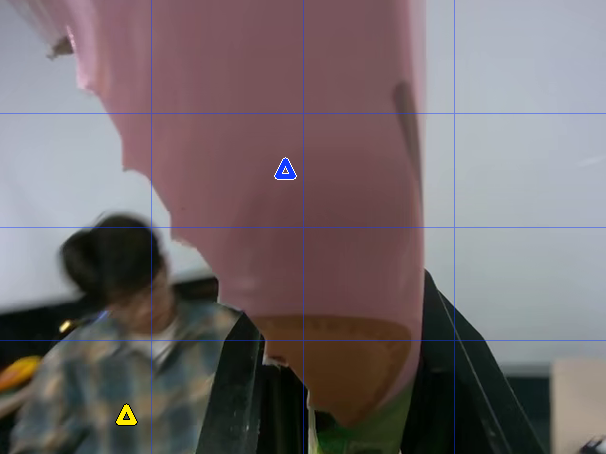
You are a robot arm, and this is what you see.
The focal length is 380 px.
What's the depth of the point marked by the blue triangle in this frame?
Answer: It's roughly 6 cm from the lens.
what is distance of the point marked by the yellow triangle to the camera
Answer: It's 84 cm away.
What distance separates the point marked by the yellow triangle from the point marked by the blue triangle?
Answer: Best guess: 97 cm.
